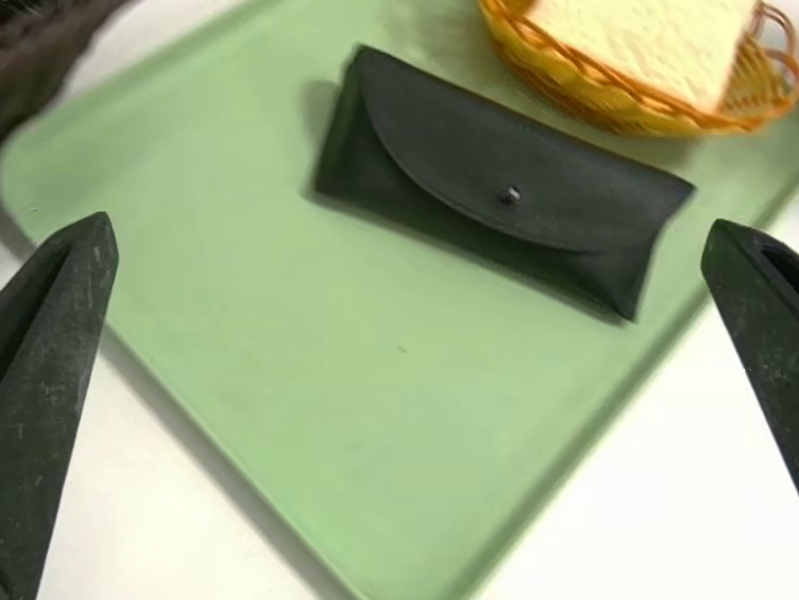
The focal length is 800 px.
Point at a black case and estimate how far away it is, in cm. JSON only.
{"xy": [435, 160], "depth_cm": 35.3}
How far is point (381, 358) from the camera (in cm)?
34.4
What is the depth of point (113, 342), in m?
0.327
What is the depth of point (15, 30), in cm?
26.2
